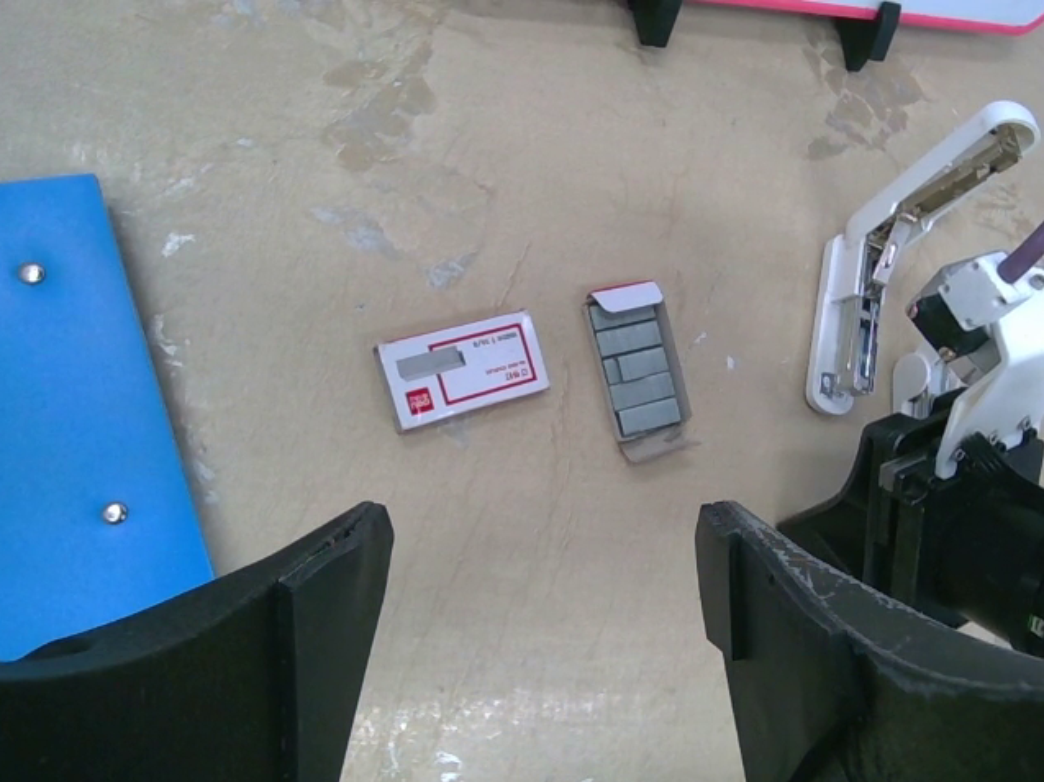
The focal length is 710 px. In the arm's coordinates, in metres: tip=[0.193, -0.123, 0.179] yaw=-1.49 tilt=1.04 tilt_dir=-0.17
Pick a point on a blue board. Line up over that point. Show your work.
Blue board: at (25, 417)
Spot straight below the gripper: (414, 515)
Gap right in the image: about -0.135 m
Gap up in the image: about 0.032 m
Image right, in the arm's axes = (cos(yaw), sin(yaw)) = (cos(-1.49), sin(-1.49)) = (0.081, -0.997)
Image up, in the arm's axes = (-sin(yaw), cos(yaw)) = (0.997, 0.081)
Move = gap right * image right + gap up * image up = -0.135 * (0.081, -0.997) + 0.032 * (0.997, 0.081) = (0.021, 0.137) m
Target = tip + move = (0.193, -0.123) + (0.021, 0.137) = (0.214, 0.014) m
Distance to move = sqrt(0.021^2 + 0.137^2) = 0.139 m
Lined up before moving (within 0.02 m)? 0.139 >= 0.02, so no
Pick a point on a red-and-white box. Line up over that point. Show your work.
Red-and-white box: at (464, 368)
Spot straight below the gripper: (414, 515)
Gap right in the image: about 0.016 m
Gap up in the image: about 0.063 m
Image right, in the arm's axes = (cos(yaw), sin(yaw)) = (cos(-1.49), sin(-1.49)) = (0.081, -0.997)
Image up, in the arm's axes = (-sin(yaw), cos(yaw)) = (0.997, 0.081)
Move = gap right * image right + gap up * image up = 0.016 * (0.081, -0.997) + 0.063 * (0.997, 0.081) = (0.064, -0.011) m
Target = tip + move = (0.193, -0.123) + (0.064, -0.011) = (0.257, -0.134) m
Distance to move = sqrt(0.064^2 + (-0.011)^2) = 0.065 m
Lined up before moving (within 0.02 m)? 0.065 >= 0.02, so no
